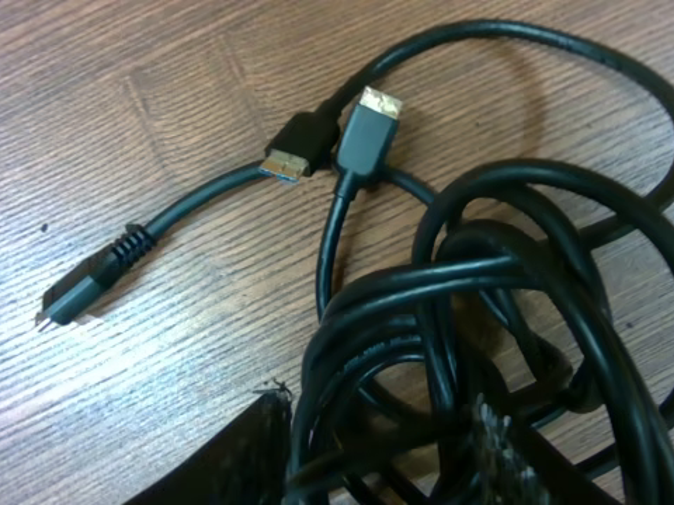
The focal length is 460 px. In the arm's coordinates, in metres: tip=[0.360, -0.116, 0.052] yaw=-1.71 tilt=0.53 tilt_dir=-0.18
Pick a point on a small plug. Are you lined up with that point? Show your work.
Small plug: pixel (94, 275)
Spot straight below the gripper: (383, 374)
Offset right in the picture ≈ -0.092 m
Offset up in the picture ≈ 0.029 m
Picture right, in the arm's axes = (cos(yaw), sin(yaw)) = (cos(-1.71), sin(-1.71)) = (-0.139, -0.990)
Picture up, in the arm's axes = (-sin(yaw), cos(yaw)) = (0.990, -0.139)
Move = offset right * picture right + offset up * picture up = -0.092 * (-0.139, -0.990) + 0.029 * (0.990, -0.139) = (0.041, 0.087) m
New position = tip + move = (0.360, -0.116) + (0.041, 0.087) = (0.401, -0.029) m
Length of the move = sqrt(0.041^2 + 0.087^2) = 0.096 m
Lined up (within 0.02 m)? 0.096 >= 0.02, so no
